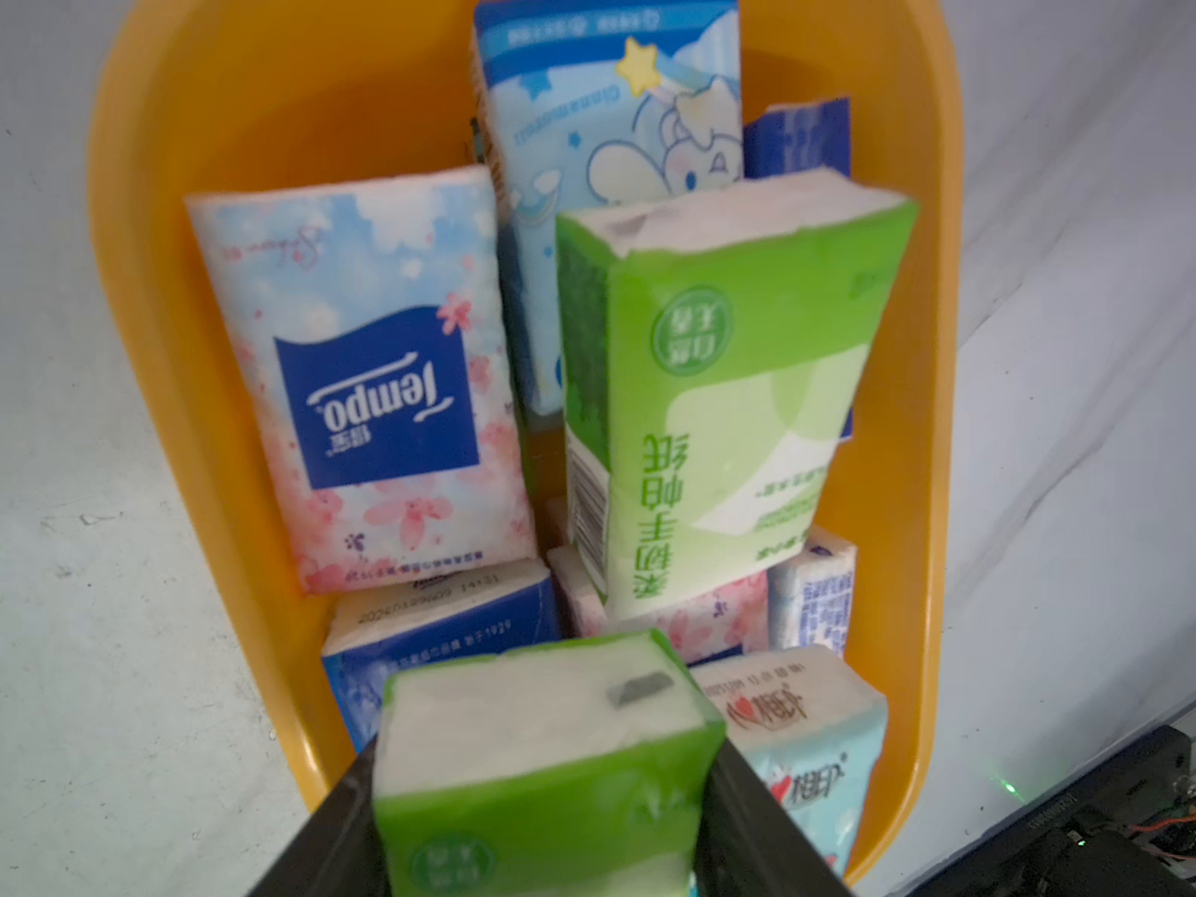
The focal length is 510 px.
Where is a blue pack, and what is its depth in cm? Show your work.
Location: (480, 611)
Endpoints: (330, 684), (544, 565)
Apparent size = √((544 - 330)² + (684 - 565)²) = 245 px
Real size ≈ 4.9 cm
Distance = focal length × real size / apparent size = 510 × 4.9 / 245 = 10.2 cm
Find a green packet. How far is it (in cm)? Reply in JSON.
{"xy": [722, 292], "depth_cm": 6.9}
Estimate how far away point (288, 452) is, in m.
0.094
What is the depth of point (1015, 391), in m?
0.210
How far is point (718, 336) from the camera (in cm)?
7.2
